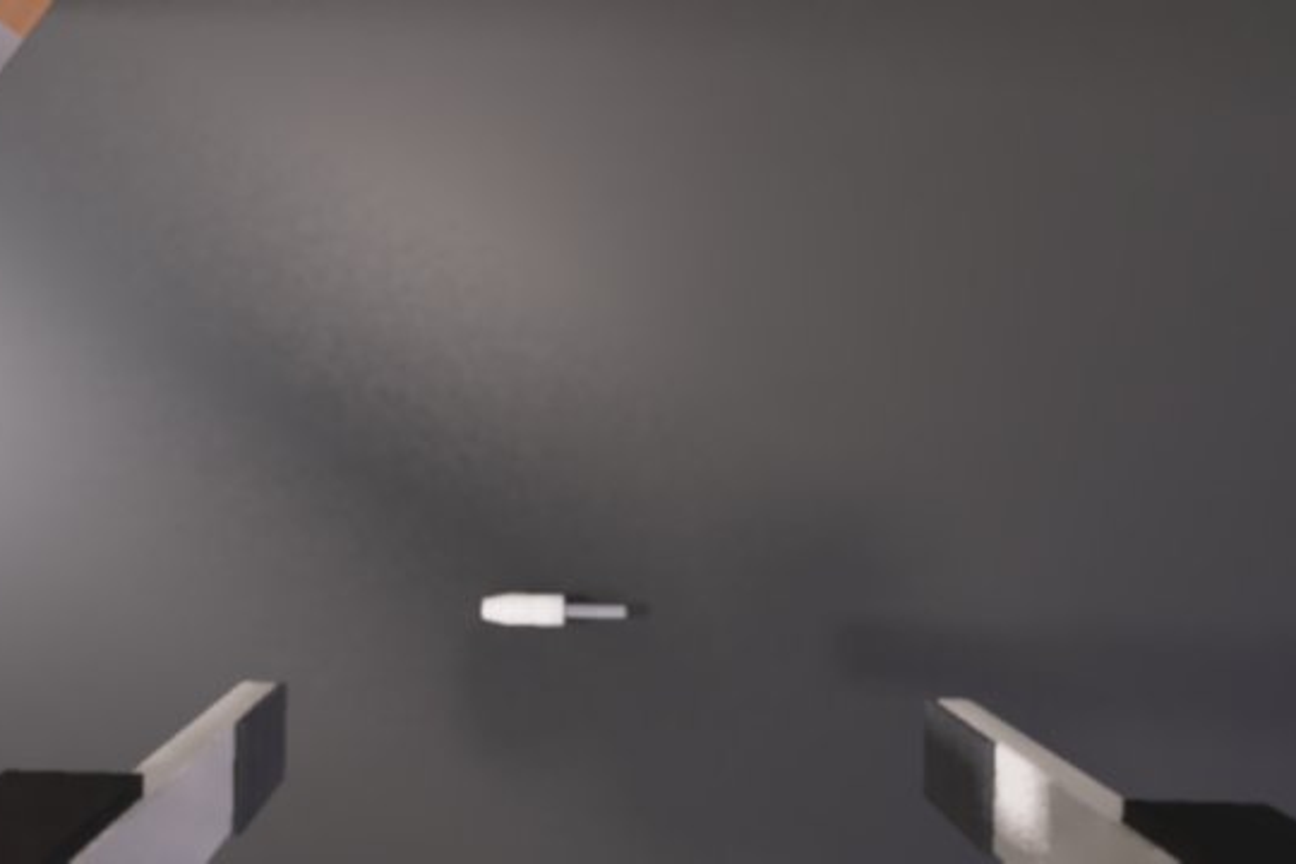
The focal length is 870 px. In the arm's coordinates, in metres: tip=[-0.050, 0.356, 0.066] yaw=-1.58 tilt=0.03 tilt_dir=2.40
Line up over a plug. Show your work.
Plug: at (546, 610)
Going straight down, the gripper lands at: (589, 613)
Offset right in the image ≈ -0.012 m
Offset up in the image ≈ 0.001 m
Image right, in the arm's axes = (cos(yaw), sin(yaw)) = (cos(-1.58), sin(-1.58)) = (-0.009, -1.000)
Image up, in the arm's axes = (-sin(yaw), cos(yaw)) = (1.000, -0.009)
Move = offset right * image right + offset up * image up = -0.012 * (-0.009, -1.000) + 0.001 * (1.000, -0.009) = (0.001, 0.012) m
Goal = tip + move = (-0.050, 0.356) + (0.001, 0.012) = (-0.049, 0.368) m
Length of the move = sqrt(0.001^2 + 0.012^2) = 0.012 m
Already lined up (within 0.02 m)? 0.012 < 0.02, so yes
